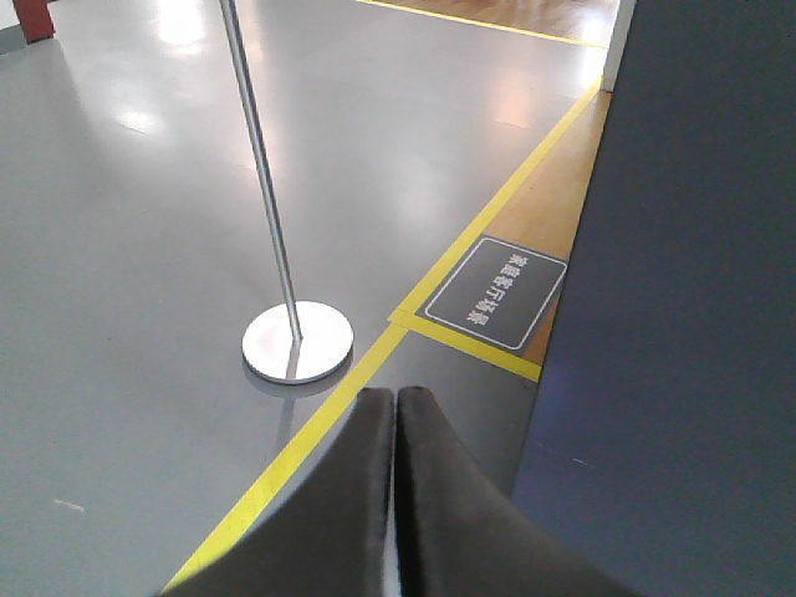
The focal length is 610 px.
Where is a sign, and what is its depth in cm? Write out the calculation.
Position in the image: (495, 292)
Endpoints: (452, 271), (546, 310)
Size in pixels = √((546 − 452)² + (310 − 271)²) = 102 px
Actual size ≈ 29.9 cm
Depth = focal length × actual size ÷ size in pixels = 610 × 29.9 ÷ 102 = 178.8 cm
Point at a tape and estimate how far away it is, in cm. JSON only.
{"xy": [323, 423], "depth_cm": 140.7}
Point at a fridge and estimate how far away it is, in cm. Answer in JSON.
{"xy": [684, 286], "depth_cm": 49.4}
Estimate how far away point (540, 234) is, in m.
1.96
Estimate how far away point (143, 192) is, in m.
2.19
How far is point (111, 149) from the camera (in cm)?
244.2
